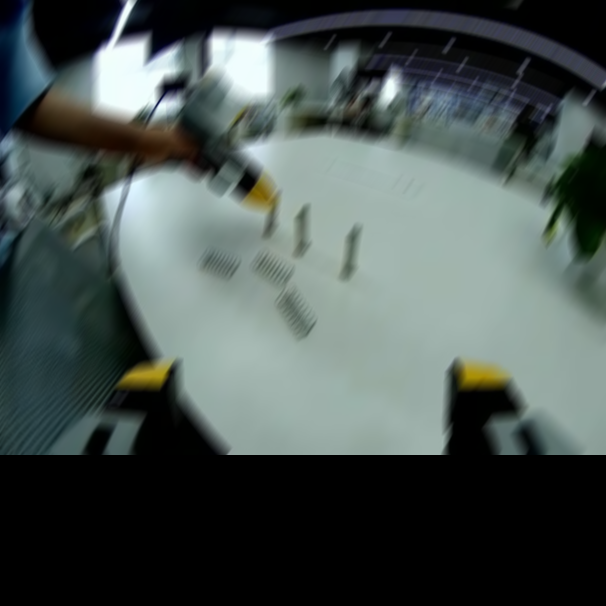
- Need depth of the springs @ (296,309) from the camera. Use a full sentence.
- The depth of the springs @ (296,309) is 23.1 centimetres.
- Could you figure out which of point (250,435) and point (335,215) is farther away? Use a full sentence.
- Seen from the camera, of point (250,435) and point (335,215) the further one is point (335,215).
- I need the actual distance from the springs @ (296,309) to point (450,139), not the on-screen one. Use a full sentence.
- The real-world distance between the springs @ (296,309) and point (450,139) is approximately 111.7 centimetres.
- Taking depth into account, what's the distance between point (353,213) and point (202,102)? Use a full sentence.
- In the real scene, point (353,213) and point (202,102) are separated by 30.4 centimetres, point to point.
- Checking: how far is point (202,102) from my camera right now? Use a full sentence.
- Point (202,102) lies at roughly 24.2 centimetres from the camera.
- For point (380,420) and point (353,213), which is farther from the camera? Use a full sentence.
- Measured from the camera, the farther of point (380,420) and point (353,213) is point (353,213).
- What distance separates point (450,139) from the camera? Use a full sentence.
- Seen from the camera, point (450,139) lies at a depth of 95.3 centimetres.
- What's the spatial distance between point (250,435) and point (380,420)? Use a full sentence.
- Point (250,435) and point (380,420) are 10.0 centimetres apart.
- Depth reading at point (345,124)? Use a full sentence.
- The camera is separated from point (345,124) by 392.9 centimetres.
